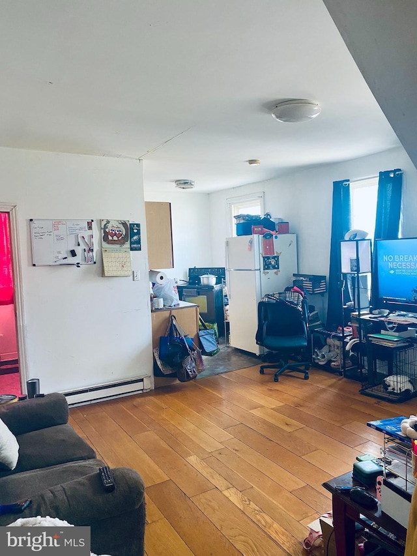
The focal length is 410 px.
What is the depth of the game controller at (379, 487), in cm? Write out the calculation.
Endpoints: (381, 475), (378, 501)
Real span ~ 9.6 cm
Span in pixels = sqrt((381 - 378)**2 + (501 - 475)**2) = 26 px
Distance from the camera = focal length * real span / span in pixels = 410 * 9.6 / 26 = 151.4 cm
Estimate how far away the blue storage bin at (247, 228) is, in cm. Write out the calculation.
Endpoints: (235, 226), (257, 224)
Real span ~ 28.9 cm
Span in pixels = sqrt((257 - 235)**2 + (226 - 224)**2) = 22 px
Distance from the camera = focal length * real span / span in pixels = 410 * 28.9 / 22 = 538.6 cm
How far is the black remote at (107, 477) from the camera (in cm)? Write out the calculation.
Endpoints: (103, 466), (111, 492)
Real span ~ 10.0 cm
Span in pixels = sqrt((111 - 103)**2 + (492 - 466)**2) = 27 px
Distance from the camera = focal length * real span / span in pixels = 410 * 10.0 / 27 = 151.9 cm
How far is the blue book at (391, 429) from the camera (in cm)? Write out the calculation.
Endpoints: (366, 423), (407, 418)
Real span ~ 16.9 cm
Span in pixels = sqrt((407 - 366)**2 + (423 - 418)**2) = 41 px
Distance from the camera = focal length * real span / span in pixels = 410 * 16.9 / 41 = 169.0 cm
